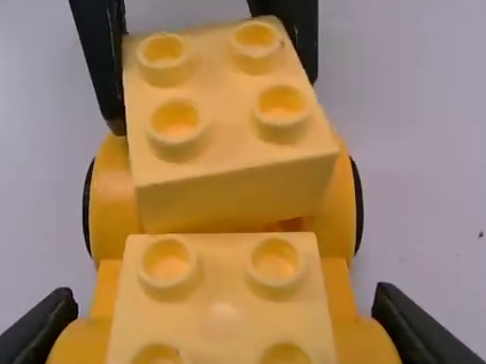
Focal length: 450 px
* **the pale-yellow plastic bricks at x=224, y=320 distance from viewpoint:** 67 millimeters.
